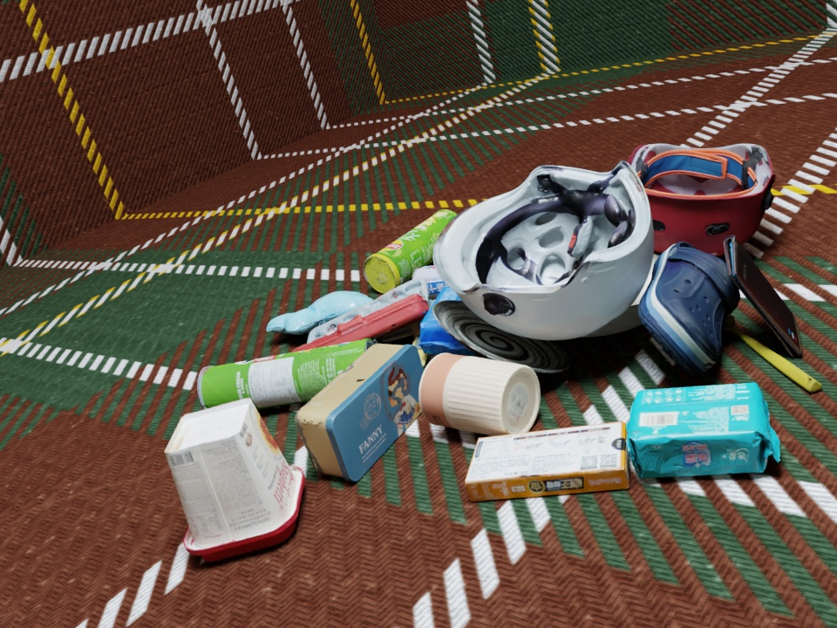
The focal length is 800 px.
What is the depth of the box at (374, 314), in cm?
113.7
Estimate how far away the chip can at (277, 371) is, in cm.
104.1
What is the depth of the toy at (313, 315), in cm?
126.3
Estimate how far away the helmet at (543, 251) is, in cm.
94.5
